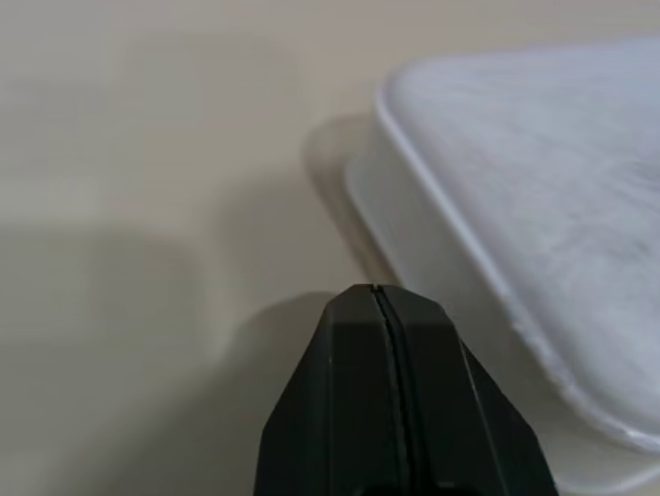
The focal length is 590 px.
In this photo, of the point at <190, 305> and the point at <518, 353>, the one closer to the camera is the point at <518, 353>.
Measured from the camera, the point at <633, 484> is 10 centimeters away.
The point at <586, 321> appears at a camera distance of 8 centimeters.
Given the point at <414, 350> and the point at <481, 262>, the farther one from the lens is the point at <481, 262>.
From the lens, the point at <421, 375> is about 7 centimeters away.
